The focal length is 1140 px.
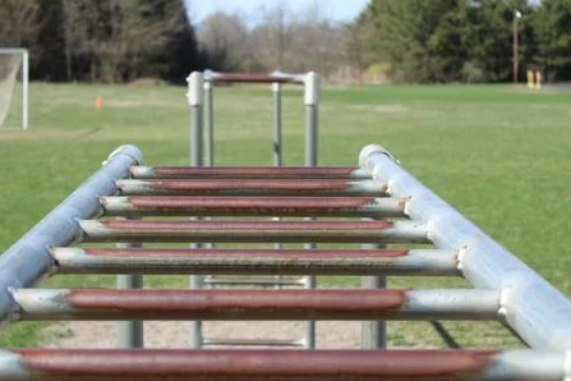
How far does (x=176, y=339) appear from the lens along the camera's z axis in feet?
25.1

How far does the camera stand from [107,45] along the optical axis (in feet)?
240

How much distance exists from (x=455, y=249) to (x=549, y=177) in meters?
16.1

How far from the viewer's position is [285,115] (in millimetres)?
35146

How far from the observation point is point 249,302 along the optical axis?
1.70 metres

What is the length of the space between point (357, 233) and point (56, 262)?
0.66m

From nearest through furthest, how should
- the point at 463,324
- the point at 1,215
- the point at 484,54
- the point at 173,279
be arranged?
the point at 463,324 → the point at 173,279 → the point at 1,215 → the point at 484,54

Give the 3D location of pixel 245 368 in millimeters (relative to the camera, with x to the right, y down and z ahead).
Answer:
(-46, 208, 1333)

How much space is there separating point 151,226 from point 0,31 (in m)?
69.4

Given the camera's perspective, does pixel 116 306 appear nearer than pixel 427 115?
Yes

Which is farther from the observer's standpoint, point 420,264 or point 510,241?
point 510,241

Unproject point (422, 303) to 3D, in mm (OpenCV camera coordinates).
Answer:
(206, 170, 1727)

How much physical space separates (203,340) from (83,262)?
459cm

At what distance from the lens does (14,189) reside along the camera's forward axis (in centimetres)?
1578

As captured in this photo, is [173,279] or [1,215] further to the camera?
[1,215]

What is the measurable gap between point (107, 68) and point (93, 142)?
48414mm

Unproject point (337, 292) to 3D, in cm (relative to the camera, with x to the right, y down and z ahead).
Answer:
(8, 16, 175)

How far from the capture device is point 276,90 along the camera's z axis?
8130 mm

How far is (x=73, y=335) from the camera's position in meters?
7.76

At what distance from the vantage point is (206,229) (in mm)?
2421

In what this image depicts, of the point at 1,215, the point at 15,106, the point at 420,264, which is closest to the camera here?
the point at 420,264

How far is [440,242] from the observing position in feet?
7.69

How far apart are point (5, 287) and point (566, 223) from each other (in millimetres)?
11795
